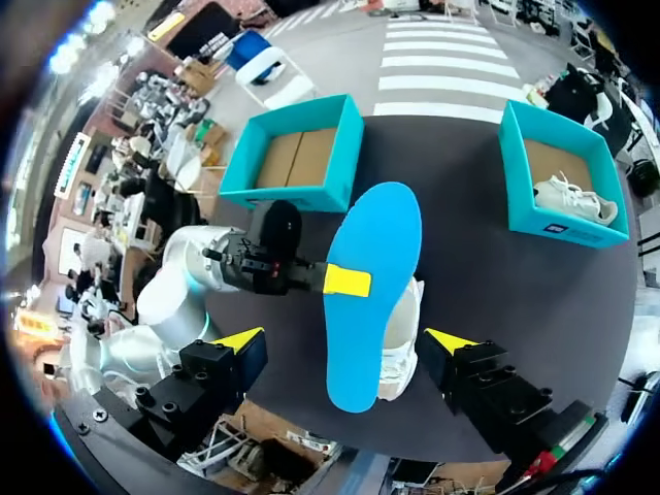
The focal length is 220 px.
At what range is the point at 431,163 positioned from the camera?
0.492 meters

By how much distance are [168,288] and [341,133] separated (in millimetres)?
462

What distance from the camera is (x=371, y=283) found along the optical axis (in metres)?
0.196

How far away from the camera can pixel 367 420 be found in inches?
17.20

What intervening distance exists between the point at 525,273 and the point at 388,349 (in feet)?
1.215

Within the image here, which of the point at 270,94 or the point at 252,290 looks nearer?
the point at 252,290

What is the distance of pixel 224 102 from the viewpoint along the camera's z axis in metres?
2.503

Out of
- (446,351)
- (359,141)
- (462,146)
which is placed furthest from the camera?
(359,141)

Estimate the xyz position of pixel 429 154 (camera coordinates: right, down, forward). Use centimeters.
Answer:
(22.3, -26.2, 49.7)

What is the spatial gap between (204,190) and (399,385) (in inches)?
100.39

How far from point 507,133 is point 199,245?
2.202 ft

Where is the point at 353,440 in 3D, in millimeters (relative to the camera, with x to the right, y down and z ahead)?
(24, 517, 434)

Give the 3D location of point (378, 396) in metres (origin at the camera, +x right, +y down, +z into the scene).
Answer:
(0.073, 0.303, 0.386)

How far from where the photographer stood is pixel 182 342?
23.9cm

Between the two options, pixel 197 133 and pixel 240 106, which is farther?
pixel 240 106

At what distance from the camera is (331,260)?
0.218 m

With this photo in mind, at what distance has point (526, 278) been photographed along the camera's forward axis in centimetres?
37.0

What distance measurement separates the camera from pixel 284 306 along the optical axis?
22.40 inches

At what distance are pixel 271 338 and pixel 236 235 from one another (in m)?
0.426

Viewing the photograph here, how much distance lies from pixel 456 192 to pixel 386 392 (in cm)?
48.0

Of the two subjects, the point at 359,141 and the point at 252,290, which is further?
the point at 359,141

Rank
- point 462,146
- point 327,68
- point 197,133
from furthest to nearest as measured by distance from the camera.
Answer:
point 197,133 → point 327,68 → point 462,146

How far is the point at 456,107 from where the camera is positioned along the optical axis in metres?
1.254
